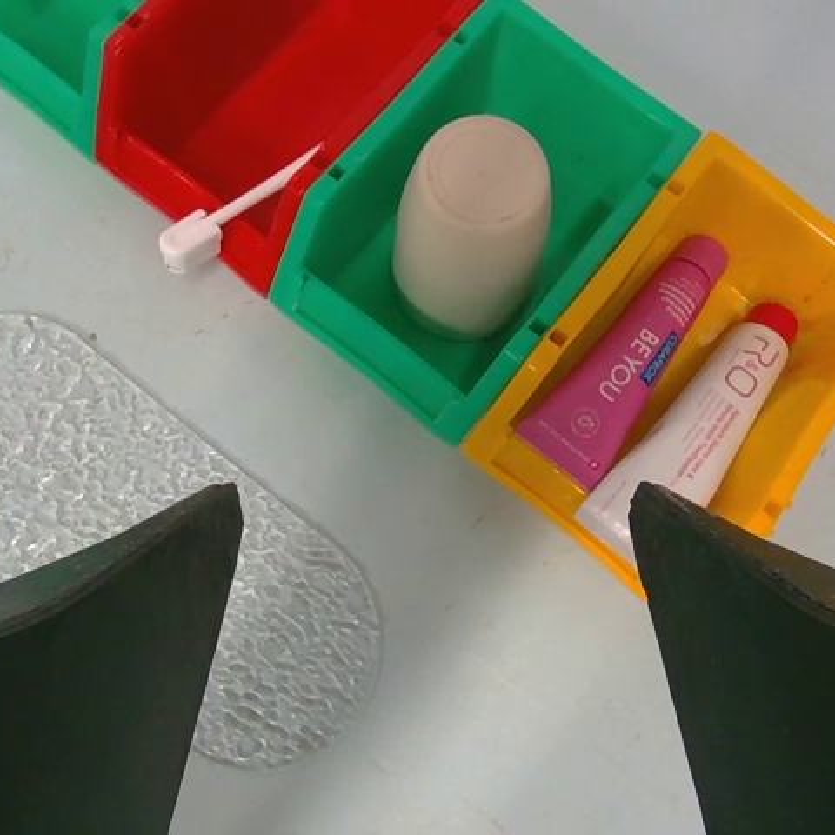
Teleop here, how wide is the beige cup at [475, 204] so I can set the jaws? 6 centimeters.
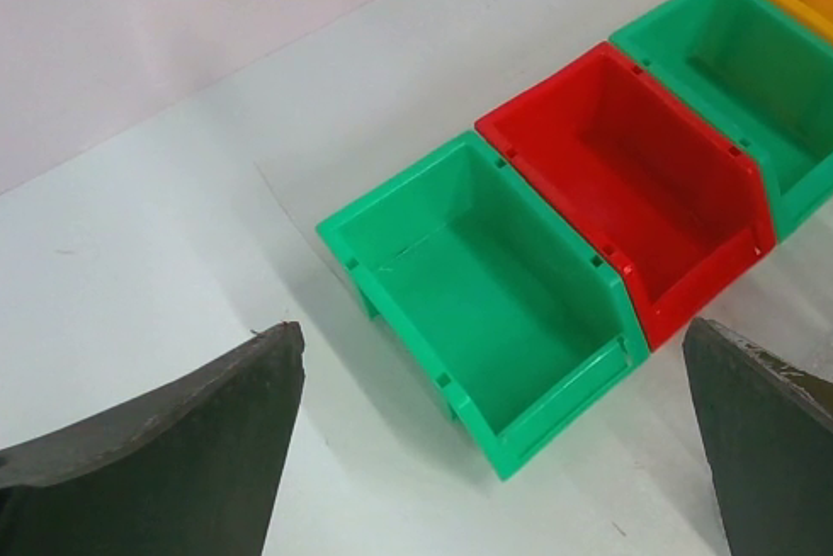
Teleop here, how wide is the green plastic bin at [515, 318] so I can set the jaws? 12 centimeters.
